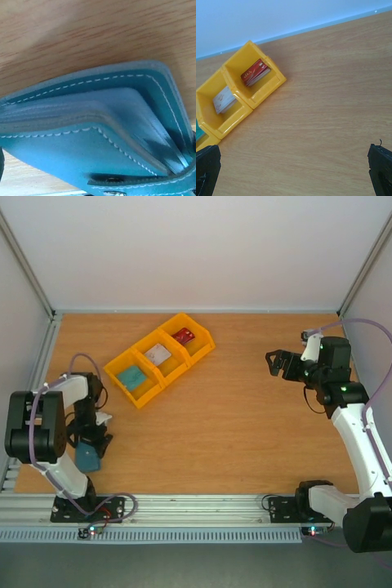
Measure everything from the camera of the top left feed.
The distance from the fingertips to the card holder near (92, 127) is 4.0cm.
